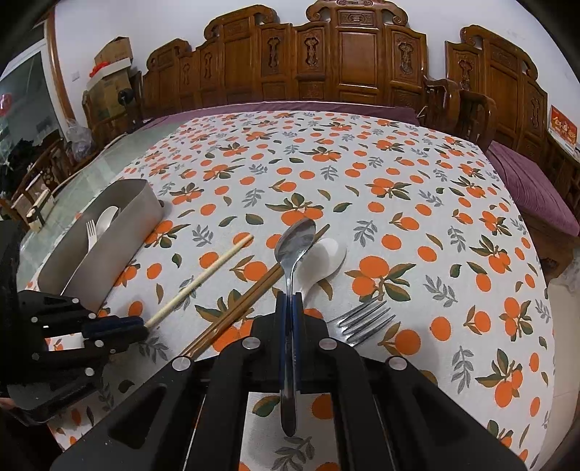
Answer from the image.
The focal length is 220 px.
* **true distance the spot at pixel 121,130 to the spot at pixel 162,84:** 20 inches
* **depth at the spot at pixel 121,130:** 51 inches
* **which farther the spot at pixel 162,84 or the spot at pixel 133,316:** The spot at pixel 162,84
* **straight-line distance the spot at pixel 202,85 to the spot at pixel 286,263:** 63 inches
